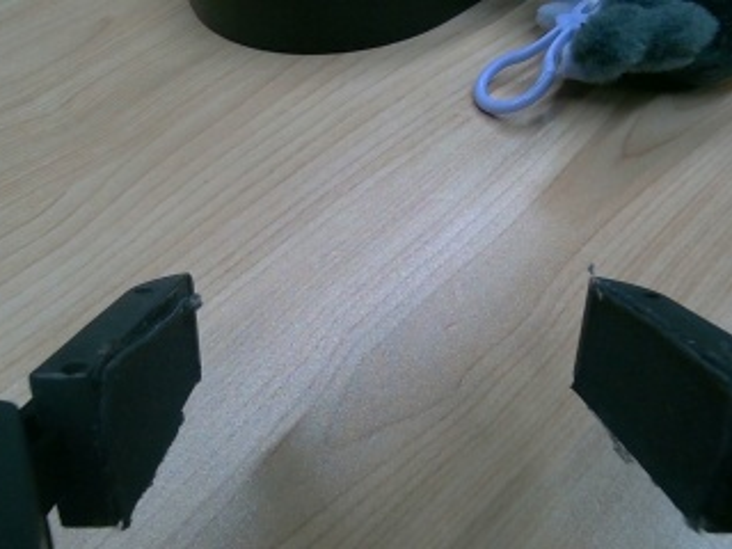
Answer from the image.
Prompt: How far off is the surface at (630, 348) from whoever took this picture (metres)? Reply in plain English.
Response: Maybe 0.081 m.

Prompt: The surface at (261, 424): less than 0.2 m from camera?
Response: Yes.

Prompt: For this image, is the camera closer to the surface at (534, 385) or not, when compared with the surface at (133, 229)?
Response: Yes.

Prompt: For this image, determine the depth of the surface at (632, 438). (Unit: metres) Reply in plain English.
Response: I'd estimate 0.082 m.

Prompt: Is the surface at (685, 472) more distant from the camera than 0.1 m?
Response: No.

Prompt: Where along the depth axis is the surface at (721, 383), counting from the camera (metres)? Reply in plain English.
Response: Estimated at 0.064 m.

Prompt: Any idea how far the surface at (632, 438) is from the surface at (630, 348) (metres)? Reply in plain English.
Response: I get 0.015 m.

